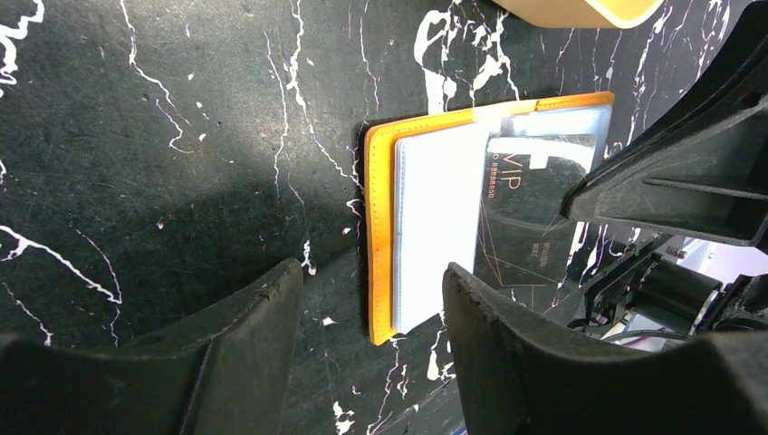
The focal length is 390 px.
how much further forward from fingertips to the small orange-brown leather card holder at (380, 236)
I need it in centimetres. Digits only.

1.9

